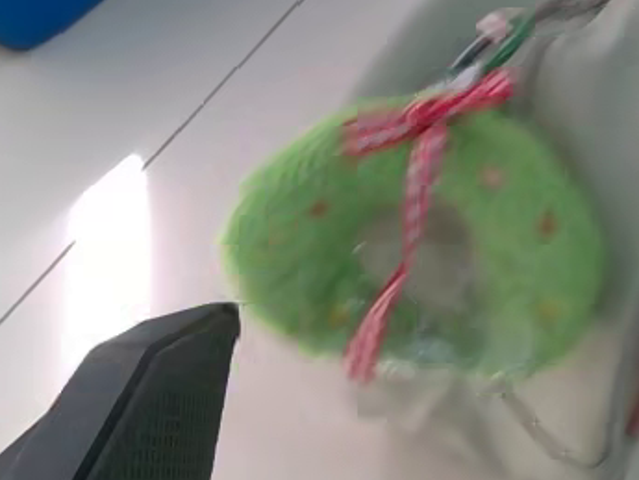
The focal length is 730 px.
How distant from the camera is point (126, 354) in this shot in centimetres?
8.1

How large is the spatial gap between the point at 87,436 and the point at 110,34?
1.395ft

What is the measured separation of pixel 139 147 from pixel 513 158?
11.32 inches

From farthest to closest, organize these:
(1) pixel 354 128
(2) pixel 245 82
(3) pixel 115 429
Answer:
(2) pixel 245 82 → (1) pixel 354 128 → (3) pixel 115 429

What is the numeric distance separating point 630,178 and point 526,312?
0.033 meters

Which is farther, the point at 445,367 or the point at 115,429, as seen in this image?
the point at 445,367

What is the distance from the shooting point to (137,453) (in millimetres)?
72

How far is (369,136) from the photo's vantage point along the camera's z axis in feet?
0.475

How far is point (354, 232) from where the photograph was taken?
0.498ft

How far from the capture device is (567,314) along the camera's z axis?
0.451ft

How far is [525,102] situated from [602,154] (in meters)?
0.019

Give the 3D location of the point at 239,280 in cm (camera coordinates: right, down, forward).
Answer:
(-1.6, 0.9, 15.5)

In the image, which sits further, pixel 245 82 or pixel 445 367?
pixel 245 82

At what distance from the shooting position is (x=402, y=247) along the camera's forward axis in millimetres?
149

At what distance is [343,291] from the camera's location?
156mm

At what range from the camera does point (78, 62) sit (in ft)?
1.470

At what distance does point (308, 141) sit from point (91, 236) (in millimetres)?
237

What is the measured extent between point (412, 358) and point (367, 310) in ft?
0.048

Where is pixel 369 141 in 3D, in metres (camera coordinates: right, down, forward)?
(0.010, -0.019, 0.145)

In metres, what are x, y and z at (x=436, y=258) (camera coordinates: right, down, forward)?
(0.024, 0.004, 0.149)

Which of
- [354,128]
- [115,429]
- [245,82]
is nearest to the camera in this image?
[115,429]

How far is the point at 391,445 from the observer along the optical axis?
0.255 metres
